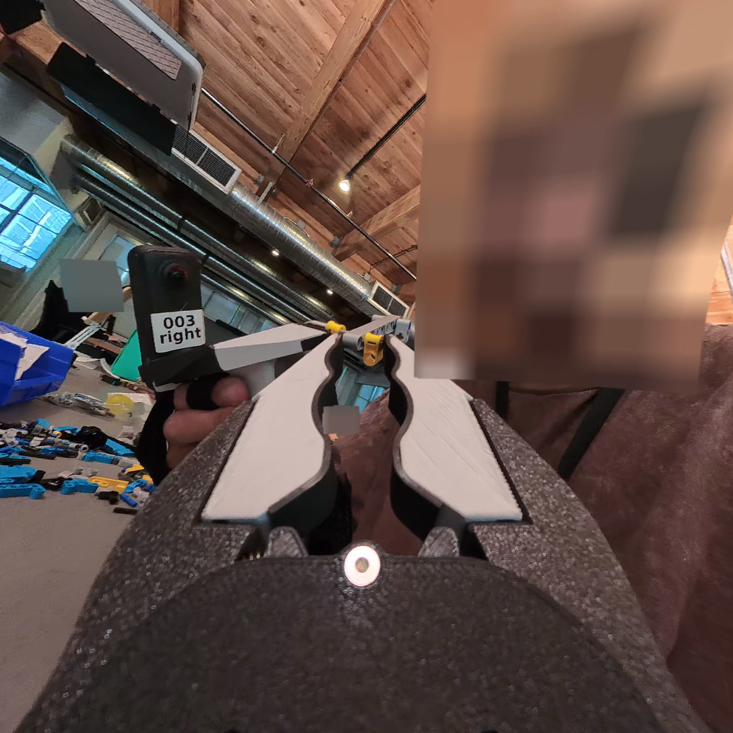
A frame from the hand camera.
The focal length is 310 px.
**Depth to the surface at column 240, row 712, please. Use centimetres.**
3.8 centimetres.

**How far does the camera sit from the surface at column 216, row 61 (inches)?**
112.3 inches.

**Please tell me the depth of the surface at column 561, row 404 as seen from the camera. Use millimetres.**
294 millimetres.

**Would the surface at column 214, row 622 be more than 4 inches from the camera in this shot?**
No.

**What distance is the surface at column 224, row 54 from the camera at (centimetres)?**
275.6 centimetres.

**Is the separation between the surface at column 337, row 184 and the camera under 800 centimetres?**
Yes.

